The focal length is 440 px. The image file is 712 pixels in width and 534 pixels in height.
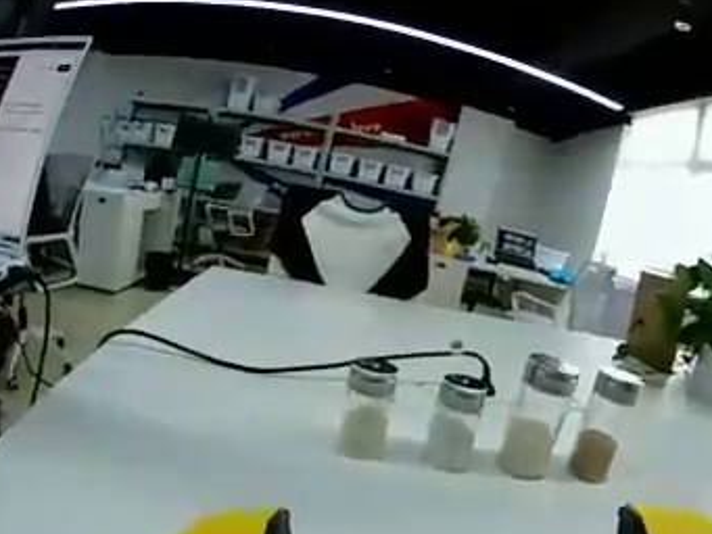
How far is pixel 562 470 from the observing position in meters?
0.406

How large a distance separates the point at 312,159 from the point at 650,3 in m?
3.861

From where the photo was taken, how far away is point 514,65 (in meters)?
3.460

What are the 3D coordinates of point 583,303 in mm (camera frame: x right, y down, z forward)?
(985, 146, 1730)

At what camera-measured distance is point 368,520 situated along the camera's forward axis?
0.979ft

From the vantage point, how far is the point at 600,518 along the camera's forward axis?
314 millimetres

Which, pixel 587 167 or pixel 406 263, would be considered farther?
pixel 587 167

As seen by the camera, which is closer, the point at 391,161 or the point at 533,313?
the point at 533,313

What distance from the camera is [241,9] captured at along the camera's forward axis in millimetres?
4288

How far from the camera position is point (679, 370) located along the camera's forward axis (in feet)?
3.143

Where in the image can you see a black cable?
(257,370)

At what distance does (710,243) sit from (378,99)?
4.032 meters

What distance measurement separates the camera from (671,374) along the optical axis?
3.021ft

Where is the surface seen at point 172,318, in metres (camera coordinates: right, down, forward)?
(-0.303, 0.073, 0.671)

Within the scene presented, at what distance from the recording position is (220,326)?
68.2 cm

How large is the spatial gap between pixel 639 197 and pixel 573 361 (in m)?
3.393

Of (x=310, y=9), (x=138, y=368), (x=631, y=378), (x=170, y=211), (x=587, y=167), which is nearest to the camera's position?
(x=631, y=378)

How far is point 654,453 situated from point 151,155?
18.831 ft
